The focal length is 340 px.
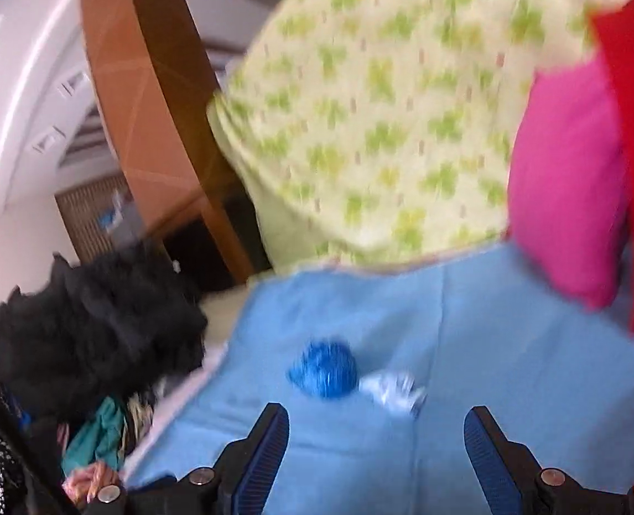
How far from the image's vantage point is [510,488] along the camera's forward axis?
6.0 centimetres

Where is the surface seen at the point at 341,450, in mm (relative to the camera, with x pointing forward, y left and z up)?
(319, -21, -203)

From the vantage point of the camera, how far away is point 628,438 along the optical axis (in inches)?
5.97

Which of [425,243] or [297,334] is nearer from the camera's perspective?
[297,334]

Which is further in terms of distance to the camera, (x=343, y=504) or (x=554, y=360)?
(x=554, y=360)

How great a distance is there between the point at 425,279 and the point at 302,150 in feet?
2.153

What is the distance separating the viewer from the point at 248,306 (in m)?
0.850

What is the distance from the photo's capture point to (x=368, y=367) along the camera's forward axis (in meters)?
0.449

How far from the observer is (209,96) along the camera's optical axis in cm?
126.3

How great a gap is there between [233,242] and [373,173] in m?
0.516

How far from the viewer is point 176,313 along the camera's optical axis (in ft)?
2.798

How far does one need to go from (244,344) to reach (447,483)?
0.607m

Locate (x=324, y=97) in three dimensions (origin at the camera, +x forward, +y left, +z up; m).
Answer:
(1.032, -0.006, 0.528)

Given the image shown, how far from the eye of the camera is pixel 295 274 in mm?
828

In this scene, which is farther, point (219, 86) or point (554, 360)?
point (219, 86)

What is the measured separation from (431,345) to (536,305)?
15.9 cm

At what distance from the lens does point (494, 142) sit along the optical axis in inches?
31.59

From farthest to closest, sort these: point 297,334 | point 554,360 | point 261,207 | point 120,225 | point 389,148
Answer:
1. point 120,225
2. point 261,207
3. point 389,148
4. point 297,334
5. point 554,360

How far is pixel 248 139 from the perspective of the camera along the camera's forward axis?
1148 millimetres

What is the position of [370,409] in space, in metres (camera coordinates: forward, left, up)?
(0.363, -0.060, -0.175)

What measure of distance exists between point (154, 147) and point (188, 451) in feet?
3.529

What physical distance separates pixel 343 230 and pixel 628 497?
0.939 m

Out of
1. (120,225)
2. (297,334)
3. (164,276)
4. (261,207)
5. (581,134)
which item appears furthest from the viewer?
(120,225)
